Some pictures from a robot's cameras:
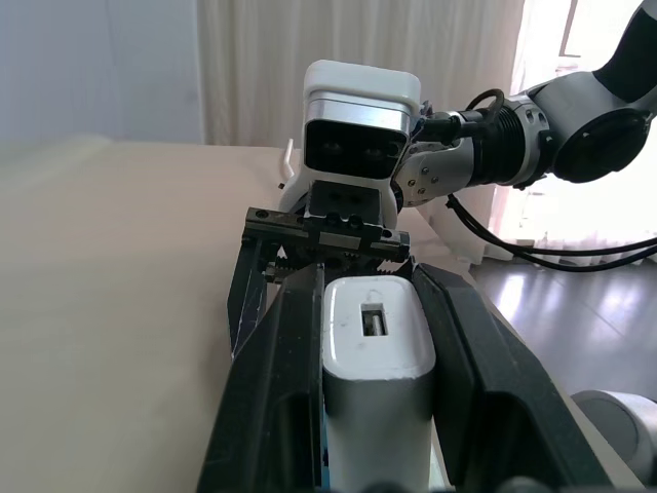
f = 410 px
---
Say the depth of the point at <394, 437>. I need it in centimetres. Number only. 7.6
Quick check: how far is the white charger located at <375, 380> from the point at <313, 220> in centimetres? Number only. 11.5
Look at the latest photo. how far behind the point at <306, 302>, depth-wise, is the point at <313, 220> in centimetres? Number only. 10.0
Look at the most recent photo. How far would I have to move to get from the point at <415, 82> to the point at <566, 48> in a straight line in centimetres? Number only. 144.6
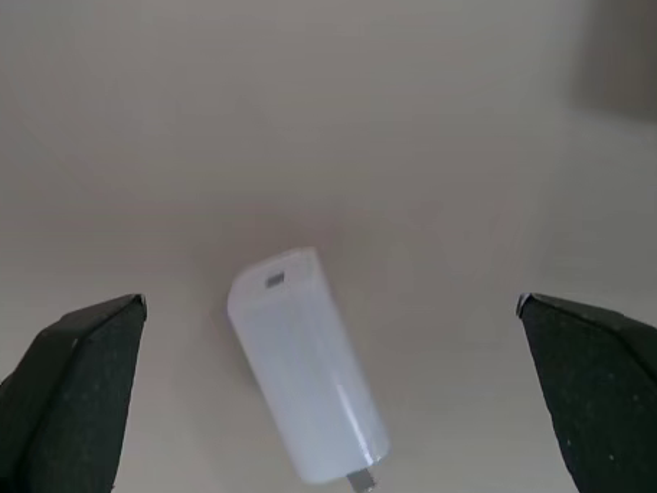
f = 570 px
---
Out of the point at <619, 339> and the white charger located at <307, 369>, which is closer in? point at <619, 339>
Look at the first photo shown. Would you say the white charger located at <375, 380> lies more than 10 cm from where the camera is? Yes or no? No
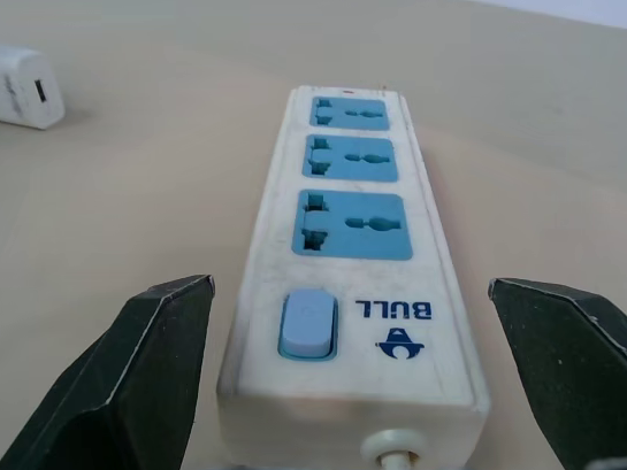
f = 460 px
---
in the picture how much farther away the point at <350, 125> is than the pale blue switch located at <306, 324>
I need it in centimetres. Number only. 8.7
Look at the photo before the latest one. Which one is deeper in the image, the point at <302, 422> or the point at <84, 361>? point at <302, 422>
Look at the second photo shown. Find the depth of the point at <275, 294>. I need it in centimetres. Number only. 11.8
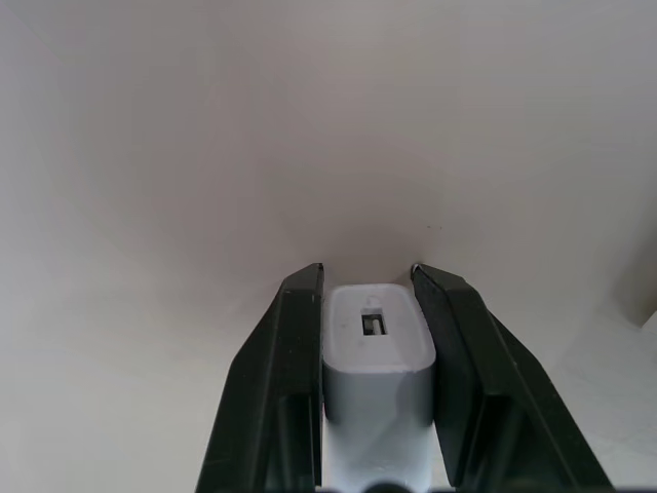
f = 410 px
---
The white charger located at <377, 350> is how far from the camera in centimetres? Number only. 7.9
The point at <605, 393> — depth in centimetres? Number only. 11.5
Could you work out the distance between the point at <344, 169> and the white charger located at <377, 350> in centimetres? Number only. 4.2
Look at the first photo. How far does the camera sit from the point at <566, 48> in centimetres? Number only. 126.7
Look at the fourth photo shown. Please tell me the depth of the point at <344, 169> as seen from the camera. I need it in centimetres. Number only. 9.5
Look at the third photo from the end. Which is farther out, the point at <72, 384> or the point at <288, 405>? point at <288, 405>
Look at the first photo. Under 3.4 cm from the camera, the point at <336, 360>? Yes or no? No
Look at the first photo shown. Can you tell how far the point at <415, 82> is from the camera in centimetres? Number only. 15.4
